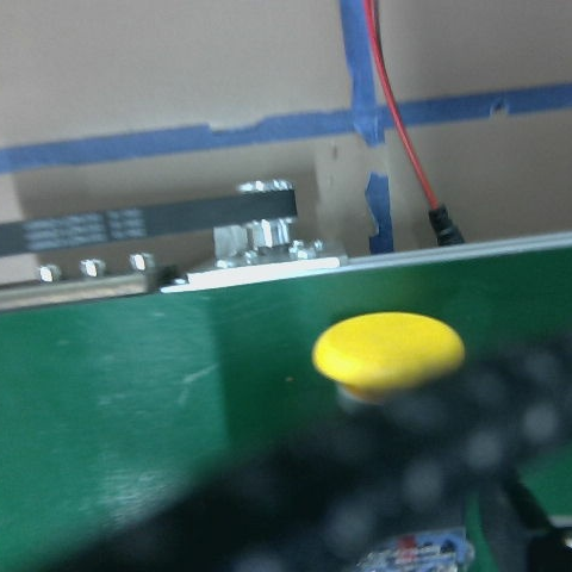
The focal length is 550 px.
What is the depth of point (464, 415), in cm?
12.8
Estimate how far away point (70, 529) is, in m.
0.176
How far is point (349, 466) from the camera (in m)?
0.119
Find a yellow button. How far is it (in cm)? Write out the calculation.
Pixel: (378, 354)
Edges: (317, 367), (456, 334)
Span in pixels = sqrt((456 - 317)**2 + (367 - 334)**2) = 143 px
Physical span ~ 4.1 cm
Depth = focal length * physical span / span in pixels = 550 * 4.1 / 143 = 15.8 cm
